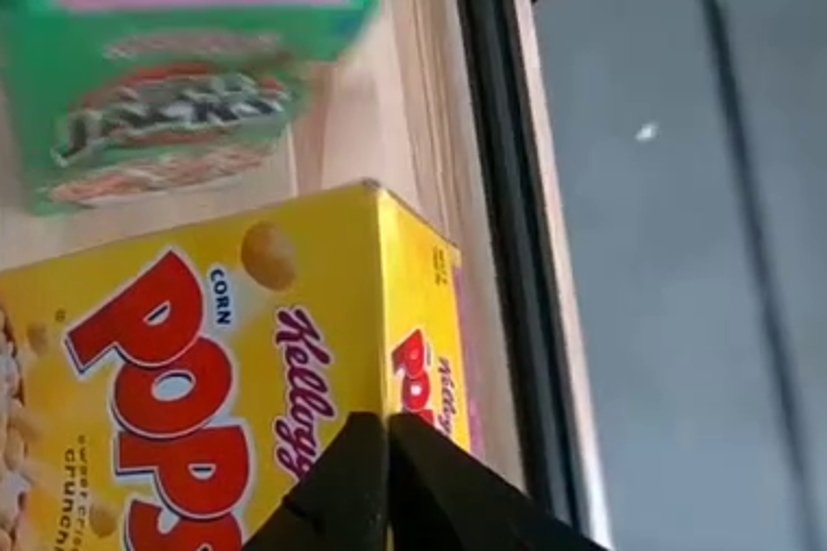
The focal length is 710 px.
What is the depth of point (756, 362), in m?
1.576
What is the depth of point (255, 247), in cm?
12.2
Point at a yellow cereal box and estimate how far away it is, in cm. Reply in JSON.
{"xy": [144, 373], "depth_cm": 13.2}
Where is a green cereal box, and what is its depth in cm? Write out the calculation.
Location: (164, 25)
Edges: (0, 72), (375, 6)
Size in the image = √((375 − 0)² + (72 − 6)²) = 381 px
Actual size ≈ 7.6 cm
Depth = focal length × actual size ÷ size in the image = 710 × 7.6 ÷ 381 = 14.2 cm
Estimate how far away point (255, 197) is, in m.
0.251
